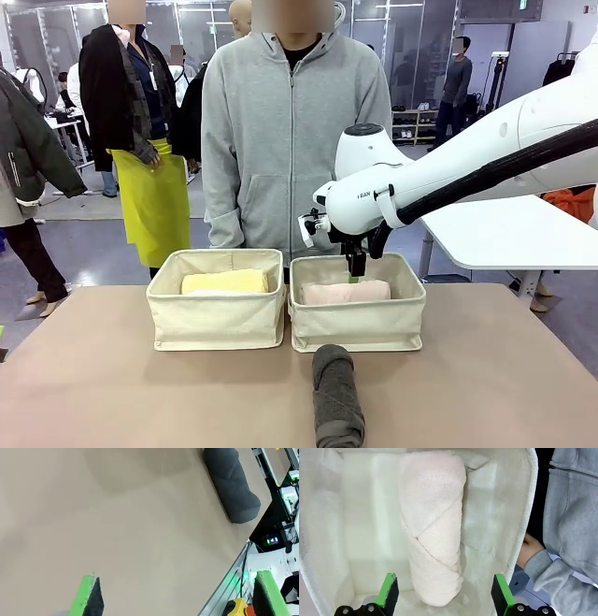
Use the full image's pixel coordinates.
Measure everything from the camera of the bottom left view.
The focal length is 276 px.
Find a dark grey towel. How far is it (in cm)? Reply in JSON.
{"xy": [233, 478], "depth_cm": 62.4}
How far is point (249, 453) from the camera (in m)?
1.05
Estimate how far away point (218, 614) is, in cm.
74.8
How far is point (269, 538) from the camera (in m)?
2.67
